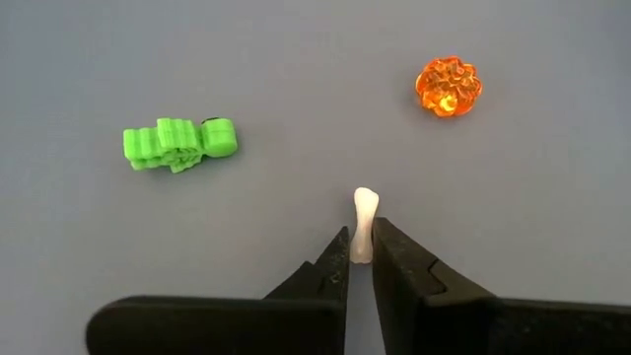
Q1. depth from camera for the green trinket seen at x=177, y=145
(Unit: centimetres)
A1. Roughly 9.9 cm from the viewpoint.

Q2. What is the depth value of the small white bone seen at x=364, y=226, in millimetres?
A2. 103 mm from the camera.

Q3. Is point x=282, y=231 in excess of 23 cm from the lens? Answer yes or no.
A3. No

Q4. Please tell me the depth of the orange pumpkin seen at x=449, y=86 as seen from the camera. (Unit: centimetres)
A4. It's roughly 11.6 cm from the lens.

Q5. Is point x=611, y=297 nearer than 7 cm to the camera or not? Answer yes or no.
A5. No

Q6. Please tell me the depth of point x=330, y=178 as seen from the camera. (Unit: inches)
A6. About 4.4 in from the camera.

